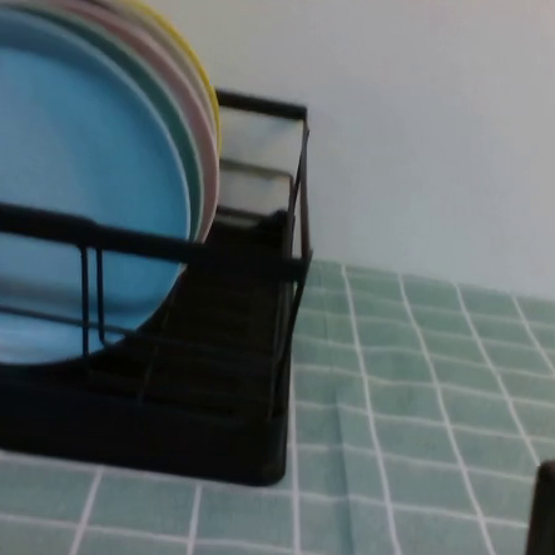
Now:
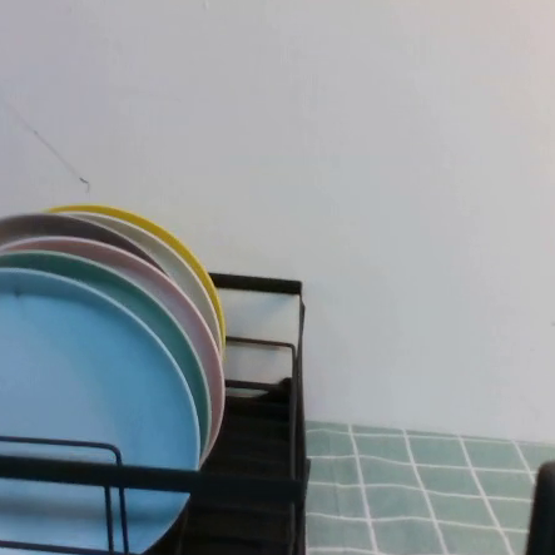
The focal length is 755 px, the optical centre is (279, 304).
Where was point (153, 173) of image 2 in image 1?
out of view
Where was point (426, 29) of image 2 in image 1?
out of view
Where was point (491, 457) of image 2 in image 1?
[487, 305]
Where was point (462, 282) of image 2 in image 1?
[483, 110]
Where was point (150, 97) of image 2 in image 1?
out of view
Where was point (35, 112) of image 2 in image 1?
out of view
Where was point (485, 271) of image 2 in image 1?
[509, 99]
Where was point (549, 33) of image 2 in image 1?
out of view
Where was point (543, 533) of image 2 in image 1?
on the gripper
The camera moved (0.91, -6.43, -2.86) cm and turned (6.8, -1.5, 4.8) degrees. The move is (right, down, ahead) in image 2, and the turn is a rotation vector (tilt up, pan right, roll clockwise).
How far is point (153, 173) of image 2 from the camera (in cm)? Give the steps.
Match in image 1: out of view, so can't triangulate
Estimated depth ~ 50.4 cm
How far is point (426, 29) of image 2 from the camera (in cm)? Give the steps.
Match in image 1: out of view, so can't triangulate
Estimated depth ~ 46.4 cm
